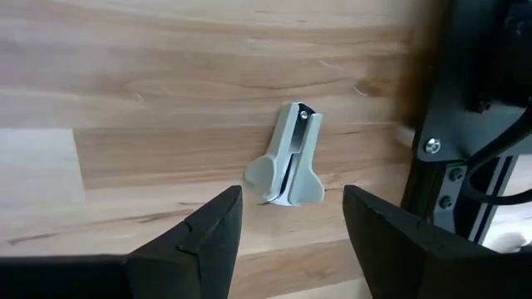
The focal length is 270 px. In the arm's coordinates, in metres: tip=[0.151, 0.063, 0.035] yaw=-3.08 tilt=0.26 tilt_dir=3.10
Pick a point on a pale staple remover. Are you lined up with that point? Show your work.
Pale staple remover: at (287, 158)
Going straight down, the gripper lands at: (259, 140)
Offset right in the image ~ 0.012 m
Offset up in the image ~ -0.006 m
Image right, in the arm's axes = (cos(yaw), sin(yaw)) = (cos(-3.08), sin(-3.08)) = (-0.998, -0.062)
Image up, in the arm's axes = (-sin(yaw), cos(yaw)) = (0.062, -0.998)
Move = offset right * image right + offset up * image up = 0.012 * (-0.998, -0.062) + (-0.006) * (0.062, -0.998) = (-0.012, 0.005) m
Target = tip + move = (0.151, 0.063) + (-0.012, 0.005) = (0.139, 0.068) m
Distance to move = sqrt((-0.012)**2 + 0.005**2) = 0.013 m
Lined up (within 0.02 m)? 0.013 < 0.02, so yes
